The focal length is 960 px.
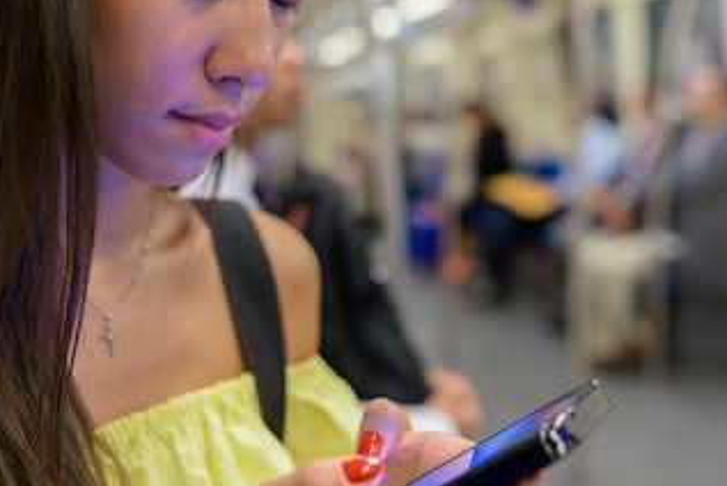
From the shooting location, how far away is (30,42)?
1.97 ft

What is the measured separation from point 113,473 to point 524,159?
24.0ft

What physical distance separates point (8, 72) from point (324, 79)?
9.71ft

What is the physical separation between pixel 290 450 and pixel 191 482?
6.9 inches

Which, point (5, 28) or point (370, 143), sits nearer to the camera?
point (5, 28)

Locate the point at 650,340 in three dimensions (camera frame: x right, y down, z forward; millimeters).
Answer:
(1423, 479, 4849)

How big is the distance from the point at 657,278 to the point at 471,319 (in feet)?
5.76

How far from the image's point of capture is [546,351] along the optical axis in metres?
5.32

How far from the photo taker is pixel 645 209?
5102mm

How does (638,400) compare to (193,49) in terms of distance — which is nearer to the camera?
(193,49)

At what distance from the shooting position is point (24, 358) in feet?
2.15

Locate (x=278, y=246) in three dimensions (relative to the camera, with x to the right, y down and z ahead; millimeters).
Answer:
(-87, 3, 972)

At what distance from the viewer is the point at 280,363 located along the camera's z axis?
35.6 inches

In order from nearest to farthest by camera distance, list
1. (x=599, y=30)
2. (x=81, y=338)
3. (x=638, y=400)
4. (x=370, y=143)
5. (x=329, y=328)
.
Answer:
(x=81, y=338) → (x=329, y=328) → (x=370, y=143) → (x=638, y=400) → (x=599, y=30)

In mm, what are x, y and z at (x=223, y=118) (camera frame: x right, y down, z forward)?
(-97, -87, 655)

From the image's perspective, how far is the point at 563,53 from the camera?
6796mm

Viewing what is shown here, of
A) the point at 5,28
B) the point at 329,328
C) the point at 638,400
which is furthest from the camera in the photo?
the point at 638,400

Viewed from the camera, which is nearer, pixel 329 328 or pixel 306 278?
pixel 306 278

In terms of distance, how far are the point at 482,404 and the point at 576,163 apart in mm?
1237

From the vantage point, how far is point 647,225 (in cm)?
511

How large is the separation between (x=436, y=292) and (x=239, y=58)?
6.69 meters

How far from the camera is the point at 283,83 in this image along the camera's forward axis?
1.92 meters

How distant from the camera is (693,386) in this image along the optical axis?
4.49m
